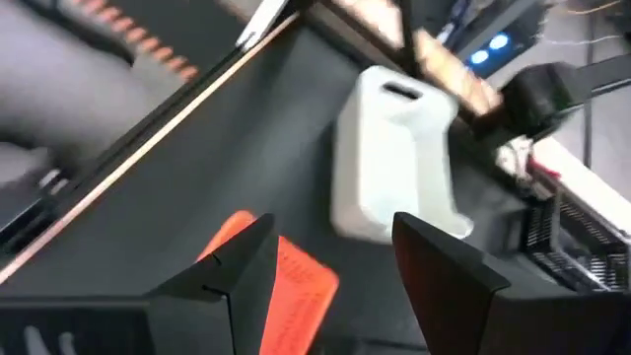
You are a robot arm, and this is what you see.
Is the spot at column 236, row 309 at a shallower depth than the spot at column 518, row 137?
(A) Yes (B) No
(A)
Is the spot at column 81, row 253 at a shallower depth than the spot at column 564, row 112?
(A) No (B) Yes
(B)
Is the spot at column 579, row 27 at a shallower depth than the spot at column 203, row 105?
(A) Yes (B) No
(B)
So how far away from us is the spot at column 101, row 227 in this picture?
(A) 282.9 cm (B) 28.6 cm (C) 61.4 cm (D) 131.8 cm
(B)
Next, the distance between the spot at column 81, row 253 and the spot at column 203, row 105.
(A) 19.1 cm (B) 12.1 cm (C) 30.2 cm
(A)
